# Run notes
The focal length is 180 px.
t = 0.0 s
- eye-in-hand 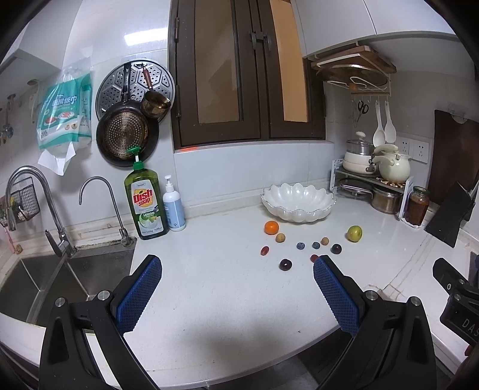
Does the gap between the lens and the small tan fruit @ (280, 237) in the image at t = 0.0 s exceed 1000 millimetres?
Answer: nope
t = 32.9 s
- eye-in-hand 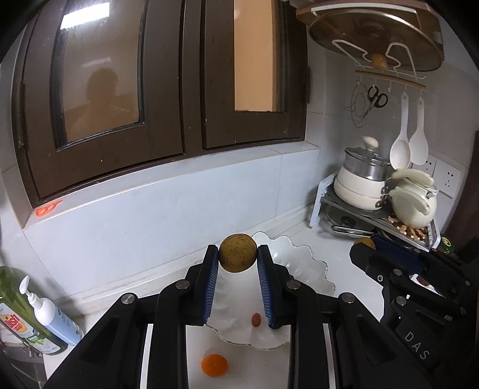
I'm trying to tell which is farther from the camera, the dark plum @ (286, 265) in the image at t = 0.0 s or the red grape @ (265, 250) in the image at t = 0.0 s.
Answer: The red grape is the more distant one.
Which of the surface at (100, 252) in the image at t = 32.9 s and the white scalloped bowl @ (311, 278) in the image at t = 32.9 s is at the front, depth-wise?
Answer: The surface at (100, 252) in the image at t = 32.9 s is nearer.
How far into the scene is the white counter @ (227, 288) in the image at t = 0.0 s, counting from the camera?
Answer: Close to 366 millimetres.
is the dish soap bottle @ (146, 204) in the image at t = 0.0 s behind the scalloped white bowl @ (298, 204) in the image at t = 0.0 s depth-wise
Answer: nope
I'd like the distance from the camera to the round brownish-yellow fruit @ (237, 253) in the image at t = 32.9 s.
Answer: Around 114 millimetres.
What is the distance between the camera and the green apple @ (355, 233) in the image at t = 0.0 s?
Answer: About 451 millimetres.
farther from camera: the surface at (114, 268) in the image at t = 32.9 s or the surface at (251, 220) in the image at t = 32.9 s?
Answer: It would be the surface at (251, 220) in the image at t = 32.9 s.
